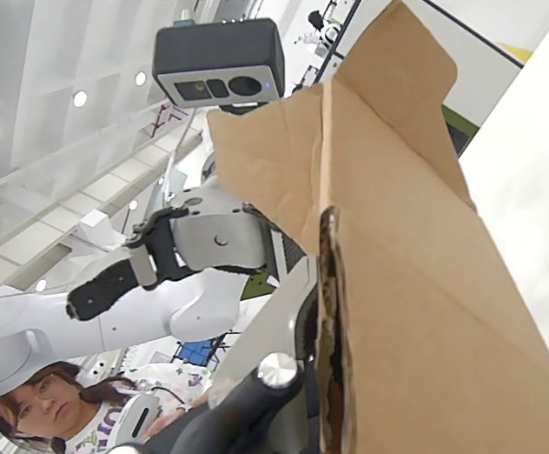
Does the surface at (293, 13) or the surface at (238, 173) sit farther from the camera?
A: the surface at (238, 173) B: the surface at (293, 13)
B
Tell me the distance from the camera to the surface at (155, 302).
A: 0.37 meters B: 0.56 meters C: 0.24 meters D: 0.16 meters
B
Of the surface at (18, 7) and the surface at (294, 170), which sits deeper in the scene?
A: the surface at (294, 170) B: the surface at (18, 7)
B
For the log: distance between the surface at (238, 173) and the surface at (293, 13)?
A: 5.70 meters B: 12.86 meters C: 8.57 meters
A
